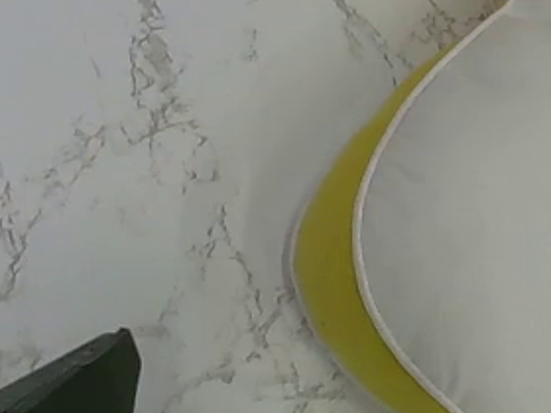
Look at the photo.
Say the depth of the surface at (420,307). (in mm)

230 mm.

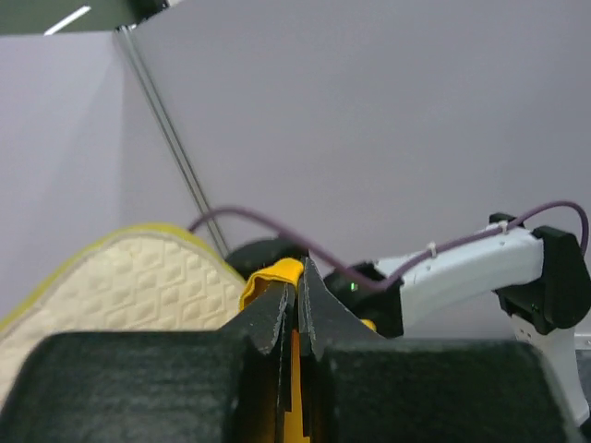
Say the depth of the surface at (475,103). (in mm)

653 mm.

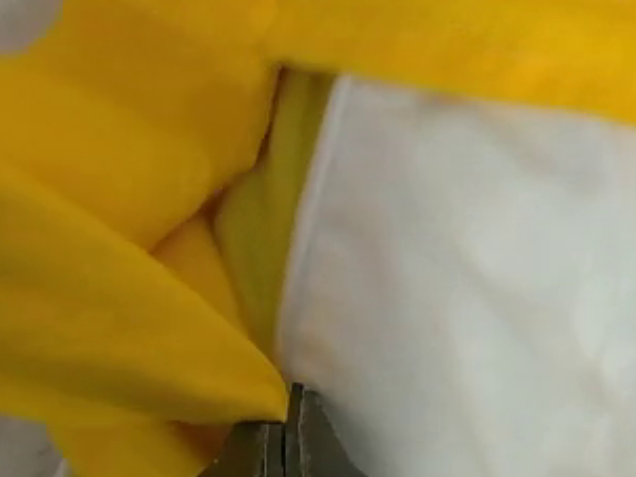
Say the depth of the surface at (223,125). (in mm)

164 mm.

